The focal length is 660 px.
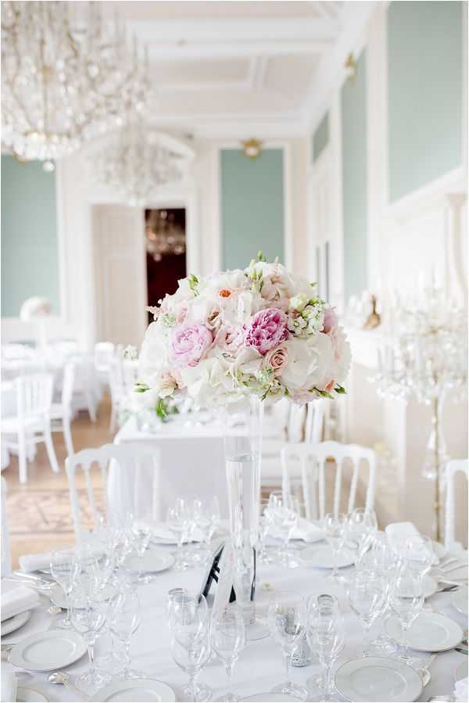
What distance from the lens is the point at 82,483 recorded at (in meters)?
5.56

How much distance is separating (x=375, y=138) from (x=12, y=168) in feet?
19.9

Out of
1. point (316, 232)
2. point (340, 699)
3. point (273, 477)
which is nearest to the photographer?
point (340, 699)

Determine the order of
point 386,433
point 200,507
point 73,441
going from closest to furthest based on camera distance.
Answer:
point 200,507
point 386,433
point 73,441

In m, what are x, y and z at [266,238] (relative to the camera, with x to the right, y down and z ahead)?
(0.46, -1.62, 9.52)

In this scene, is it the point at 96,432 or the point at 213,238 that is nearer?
the point at 96,432

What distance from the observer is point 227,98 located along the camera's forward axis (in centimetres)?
894

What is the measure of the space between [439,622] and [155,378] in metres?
0.96

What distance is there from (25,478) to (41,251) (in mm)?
4655

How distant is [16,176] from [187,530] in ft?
27.8

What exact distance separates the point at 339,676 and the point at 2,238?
9087 mm

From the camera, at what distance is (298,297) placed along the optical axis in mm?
1510

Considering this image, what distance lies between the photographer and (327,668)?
138cm

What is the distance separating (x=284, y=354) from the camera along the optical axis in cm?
149

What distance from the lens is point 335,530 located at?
6.97ft

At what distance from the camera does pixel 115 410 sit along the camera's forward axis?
7.78 meters

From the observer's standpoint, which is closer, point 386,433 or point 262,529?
point 262,529

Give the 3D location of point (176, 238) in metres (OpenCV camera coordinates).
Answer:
(-1.17, -2.29, 13.33)

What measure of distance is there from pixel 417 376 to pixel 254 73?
6.14 m

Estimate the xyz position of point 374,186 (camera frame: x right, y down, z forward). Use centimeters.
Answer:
(112, -132, 527)

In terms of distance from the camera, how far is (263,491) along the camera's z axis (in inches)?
168

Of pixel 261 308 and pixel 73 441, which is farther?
pixel 73 441

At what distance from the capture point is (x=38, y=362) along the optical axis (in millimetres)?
7578
